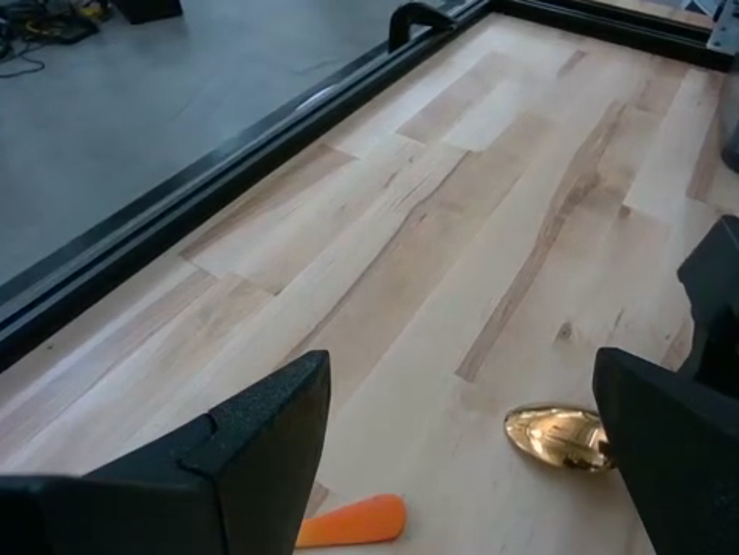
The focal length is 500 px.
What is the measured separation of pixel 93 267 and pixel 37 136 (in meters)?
2.29

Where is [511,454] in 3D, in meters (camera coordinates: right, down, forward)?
(0.079, 0.098, 0.269)

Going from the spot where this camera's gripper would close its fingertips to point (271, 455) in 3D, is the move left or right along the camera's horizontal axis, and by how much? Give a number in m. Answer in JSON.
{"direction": "left", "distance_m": 0.036}

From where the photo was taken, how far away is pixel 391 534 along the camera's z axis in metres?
0.24

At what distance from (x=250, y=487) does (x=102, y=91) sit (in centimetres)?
282.8

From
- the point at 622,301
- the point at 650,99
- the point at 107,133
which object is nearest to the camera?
the point at 622,301

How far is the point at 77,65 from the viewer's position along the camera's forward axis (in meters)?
2.63

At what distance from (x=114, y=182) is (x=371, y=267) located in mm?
1931

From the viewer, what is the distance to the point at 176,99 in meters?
2.40

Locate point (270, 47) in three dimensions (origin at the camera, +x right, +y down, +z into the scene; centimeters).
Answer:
(-52.3, -123.1, 273.1)

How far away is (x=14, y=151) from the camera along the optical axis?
2159 millimetres

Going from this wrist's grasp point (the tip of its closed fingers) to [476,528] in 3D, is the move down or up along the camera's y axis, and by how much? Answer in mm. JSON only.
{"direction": "down", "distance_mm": 106}

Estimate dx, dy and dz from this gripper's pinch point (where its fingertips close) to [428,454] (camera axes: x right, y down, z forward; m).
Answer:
(0.012, 0.077, 0.164)

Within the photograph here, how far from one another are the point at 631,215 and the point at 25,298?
0.45 metres

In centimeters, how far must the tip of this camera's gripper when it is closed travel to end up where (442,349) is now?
21.3

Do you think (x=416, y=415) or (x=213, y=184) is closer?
(x=416, y=415)

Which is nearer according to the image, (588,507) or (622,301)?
(588,507)

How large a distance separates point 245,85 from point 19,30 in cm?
139.3

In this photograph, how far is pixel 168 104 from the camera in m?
2.37

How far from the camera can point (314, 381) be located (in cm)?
9.4

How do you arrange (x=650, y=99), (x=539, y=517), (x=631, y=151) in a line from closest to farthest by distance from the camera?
(x=539, y=517)
(x=631, y=151)
(x=650, y=99)

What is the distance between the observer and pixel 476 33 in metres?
0.64

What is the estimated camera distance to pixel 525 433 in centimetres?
27.3

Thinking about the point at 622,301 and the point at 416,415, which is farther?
the point at 622,301

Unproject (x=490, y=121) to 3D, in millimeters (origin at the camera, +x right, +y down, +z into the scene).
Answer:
(123, -158, 497)

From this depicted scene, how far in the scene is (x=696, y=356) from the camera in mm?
241

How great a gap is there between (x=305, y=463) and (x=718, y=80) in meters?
0.68
